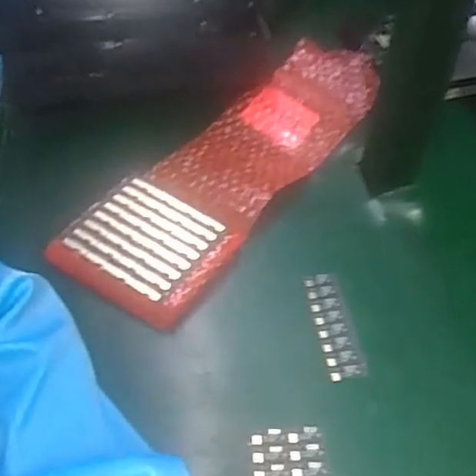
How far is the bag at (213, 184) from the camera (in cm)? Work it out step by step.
Opposite edges: (347, 50), (101, 296)
True span ≈ 34.5 cm
Apparent span = √((347 - 101)² + (296 - 50)²) = 348 px
Focal length ≈ 580 px
Distance = focal length × true span / apparent span = 580 × 34.5 / 348 = 57.5 cm
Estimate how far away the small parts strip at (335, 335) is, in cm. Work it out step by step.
Opposite edges: (318, 274), (349, 378)
True span ≈ 8.7 cm
Apparent span = √((349 - 318)² + (378 - 274)²) = 109 px
Distance = focal length × true span / apparent span = 580 × 8.7 / 109 = 46.3 cm
